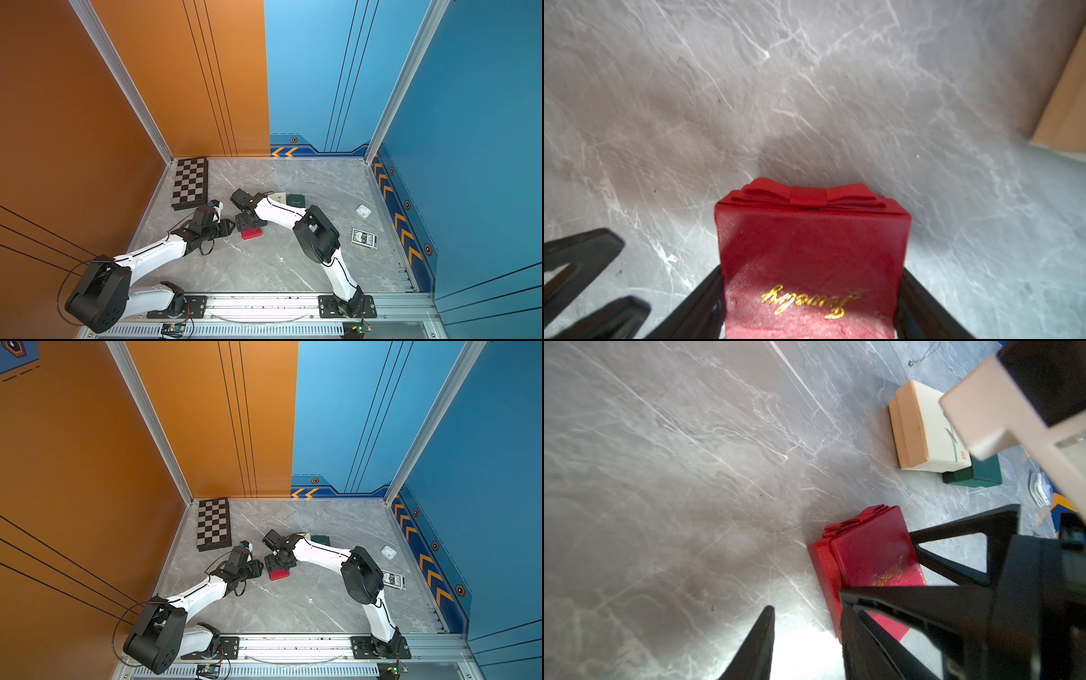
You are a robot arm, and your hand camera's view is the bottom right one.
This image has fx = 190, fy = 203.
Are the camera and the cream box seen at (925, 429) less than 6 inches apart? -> nope
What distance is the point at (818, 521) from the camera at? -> 6.6 inches
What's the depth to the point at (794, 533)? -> 6.2 inches
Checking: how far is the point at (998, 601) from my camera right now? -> 2.5 inches
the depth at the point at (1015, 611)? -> 2.3 inches
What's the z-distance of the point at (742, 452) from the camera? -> 5.8 inches
